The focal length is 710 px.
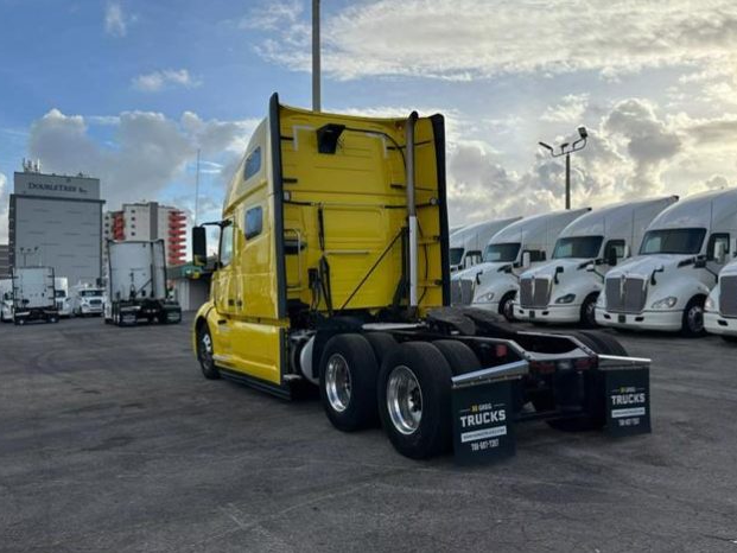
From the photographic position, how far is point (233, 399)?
945 centimetres

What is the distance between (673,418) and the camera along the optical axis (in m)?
7.29

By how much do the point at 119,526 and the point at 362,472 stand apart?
1.84m

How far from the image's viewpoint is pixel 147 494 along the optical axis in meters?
5.29

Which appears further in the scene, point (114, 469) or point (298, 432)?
point (298, 432)

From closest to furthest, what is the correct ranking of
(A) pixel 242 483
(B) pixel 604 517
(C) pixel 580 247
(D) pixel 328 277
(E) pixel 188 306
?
1. (B) pixel 604 517
2. (A) pixel 242 483
3. (D) pixel 328 277
4. (C) pixel 580 247
5. (E) pixel 188 306

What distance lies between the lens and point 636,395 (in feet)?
20.8

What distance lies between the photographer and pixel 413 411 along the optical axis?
20.3 ft

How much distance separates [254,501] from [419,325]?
3.37 m

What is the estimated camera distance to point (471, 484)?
515 centimetres

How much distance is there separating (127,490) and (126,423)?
2.78m

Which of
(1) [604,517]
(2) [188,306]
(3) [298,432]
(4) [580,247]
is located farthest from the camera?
(2) [188,306]

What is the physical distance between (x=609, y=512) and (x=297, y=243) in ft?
16.7

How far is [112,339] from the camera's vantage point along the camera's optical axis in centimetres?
2172

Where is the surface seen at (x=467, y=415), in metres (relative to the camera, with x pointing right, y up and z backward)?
(0.76, -1.08, -5.45)

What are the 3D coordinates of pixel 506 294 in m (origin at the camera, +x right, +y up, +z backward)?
(4.28, -0.57, -21.80)

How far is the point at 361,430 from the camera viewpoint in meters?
6.99

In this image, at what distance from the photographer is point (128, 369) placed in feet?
43.8

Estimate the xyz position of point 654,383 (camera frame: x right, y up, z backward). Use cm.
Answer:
(395, -148, -960)

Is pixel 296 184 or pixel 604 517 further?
pixel 296 184

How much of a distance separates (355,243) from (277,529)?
4.98m

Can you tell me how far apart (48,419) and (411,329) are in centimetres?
439

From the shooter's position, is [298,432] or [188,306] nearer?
[298,432]
